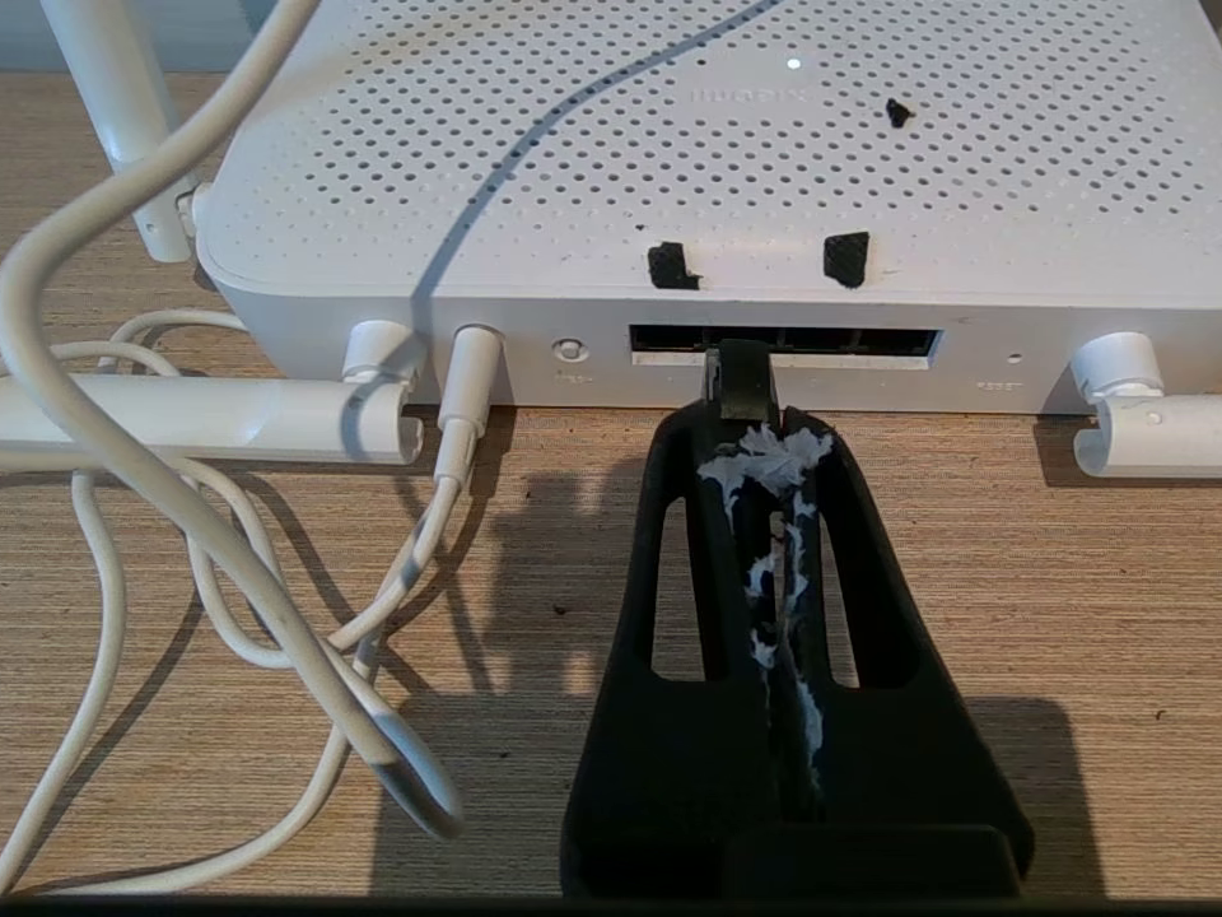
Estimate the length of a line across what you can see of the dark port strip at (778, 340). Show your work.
Actual size ≈ 5.6 cm
Endpoints: (630, 338), (937, 344)
Size in pixels = √((937 − 630)² + (344 − 338)²) = 307 px
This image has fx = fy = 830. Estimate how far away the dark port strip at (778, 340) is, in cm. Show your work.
Distance = focal length × actual size ÷ size in pixels = 830 × 5.6 ÷ 307 = 15.1 cm
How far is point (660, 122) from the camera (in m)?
0.157
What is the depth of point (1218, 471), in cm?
13.8
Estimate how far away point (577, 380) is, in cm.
15.9
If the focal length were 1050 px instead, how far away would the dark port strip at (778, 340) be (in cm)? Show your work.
Distance = focal length × actual size ÷ size in pixels = 1050 × 5.6 ÷ 307 = 19.2 cm
